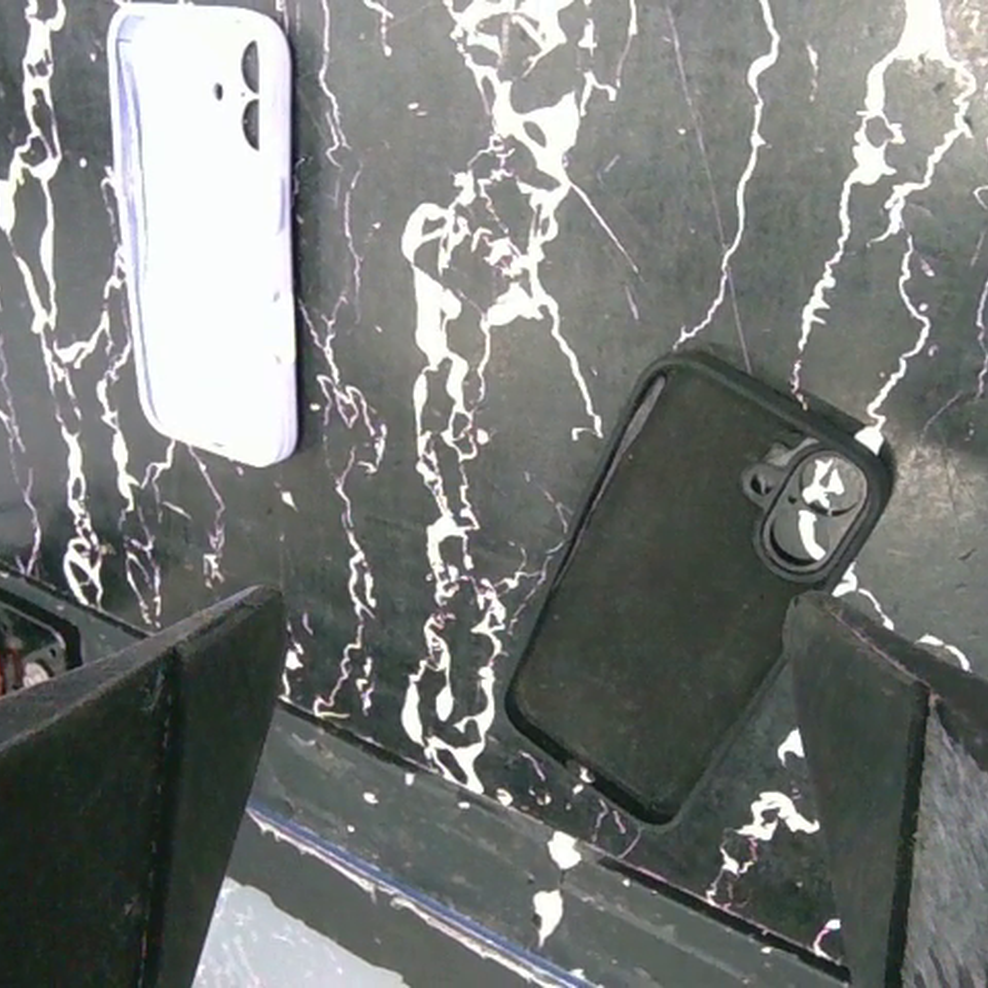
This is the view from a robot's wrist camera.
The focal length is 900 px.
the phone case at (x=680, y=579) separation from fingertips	12.8 cm
